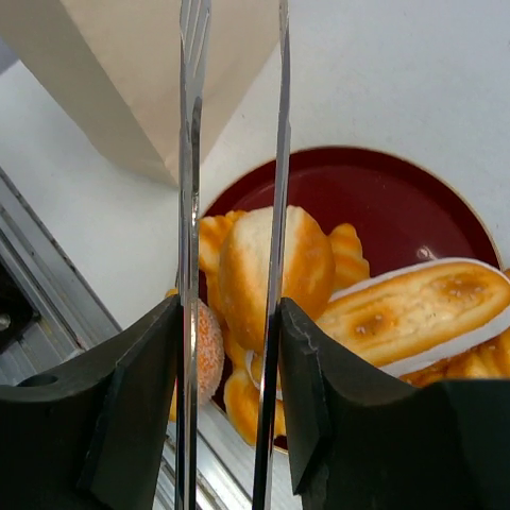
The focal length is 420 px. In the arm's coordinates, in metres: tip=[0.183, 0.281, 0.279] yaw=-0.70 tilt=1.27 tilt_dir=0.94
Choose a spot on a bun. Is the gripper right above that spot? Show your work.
Bun: pixel (406, 319)
Going straight down, the gripper lands at: (295, 380)
Offset right in the image: about 0.089 m
Offset up in the image: about 0.033 m
Image right, in the arm's axes = (cos(yaw), sin(yaw)) = (cos(-0.70), sin(-0.70)) = (0.765, -0.644)
Image up, in the arm's axes = (-sin(yaw), cos(yaw)) = (0.644, 0.765)
Move = offset right * image right + offset up * image up = 0.089 * (0.765, -0.644) + 0.033 * (0.644, 0.765) = (0.089, -0.032) m
Target = tip + move = (0.183, 0.281) + (0.089, -0.032) = (0.272, 0.249) m
Distance to move = sqrt(0.089^2 + (-0.032)^2) = 0.095 m
Lined up (within 0.02 m)? 0.095 >= 0.02, so no
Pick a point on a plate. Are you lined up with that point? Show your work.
Plate: pixel (408, 217)
Going straight down, the gripper lands at: (295, 380)
Offset right in the image: about 0.119 m
Offset up in the image: about 0.157 m
Image right, in the arm's axes = (cos(yaw), sin(yaw)) = (cos(-0.70), sin(-0.70)) = (0.765, -0.644)
Image up, in the arm's axes = (-sin(yaw), cos(yaw)) = (0.644, 0.765)
Move = offset right * image right + offset up * image up = 0.119 * (0.765, -0.644) + 0.157 * (0.644, 0.765) = (0.192, 0.043) m
Target = tip + move = (0.183, 0.281) + (0.192, 0.043) = (0.375, 0.324) m
Distance to move = sqrt(0.192^2 + 0.043^2) = 0.197 m
Lined up (within 0.02 m)? 0.197 >= 0.02, so no
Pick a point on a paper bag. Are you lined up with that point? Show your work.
Paper bag: pixel (103, 55)
Going straight down, the gripper lands at: (295, 380)
Offset right in the image: about -0.107 m
Offset up in the image: about 0.196 m
Image right, in the arm's axes = (cos(yaw), sin(yaw)) = (cos(-0.70), sin(-0.70)) = (0.765, -0.644)
Image up, in the arm's axes = (-sin(yaw), cos(yaw)) = (0.644, 0.765)
Move = offset right * image right + offset up * image up = -0.107 * (0.765, -0.644) + 0.196 * (0.644, 0.765) = (0.044, 0.219) m
Target = tip + move = (0.183, 0.281) + (0.044, 0.219) = (0.227, 0.500) m
Distance to move = sqrt(0.044^2 + 0.219^2) = 0.223 m
Lined up (within 0.02 m)? 0.223 >= 0.02, so no
